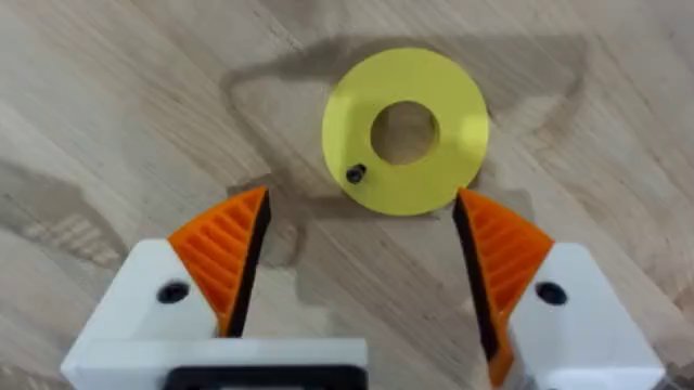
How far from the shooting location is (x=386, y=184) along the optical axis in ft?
0.72

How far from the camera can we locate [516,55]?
21.9 cm

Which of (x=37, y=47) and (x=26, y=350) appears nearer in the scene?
(x=37, y=47)

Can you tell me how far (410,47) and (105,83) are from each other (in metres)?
0.17

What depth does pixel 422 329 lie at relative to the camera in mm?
259

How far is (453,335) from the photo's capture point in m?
0.26

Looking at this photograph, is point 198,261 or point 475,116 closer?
point 198,261

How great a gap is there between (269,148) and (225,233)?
0.07 meters

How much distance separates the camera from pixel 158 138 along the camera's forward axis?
0.752 feet

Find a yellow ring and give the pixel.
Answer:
(455, 130)

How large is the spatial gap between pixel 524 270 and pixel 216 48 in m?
0.19

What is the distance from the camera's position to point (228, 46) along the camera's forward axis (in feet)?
0.71

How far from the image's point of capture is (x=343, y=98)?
0.686 feet

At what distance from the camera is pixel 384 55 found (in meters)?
0.20

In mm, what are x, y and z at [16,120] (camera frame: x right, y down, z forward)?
(-191, -39, 226)

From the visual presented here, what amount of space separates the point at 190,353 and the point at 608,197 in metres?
0.24

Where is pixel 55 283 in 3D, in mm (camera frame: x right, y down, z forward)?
(-188, 60, 251)

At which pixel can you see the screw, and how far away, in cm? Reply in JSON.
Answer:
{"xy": [357, 174], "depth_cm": 21.4}

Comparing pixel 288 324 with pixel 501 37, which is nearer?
pixel 501 37
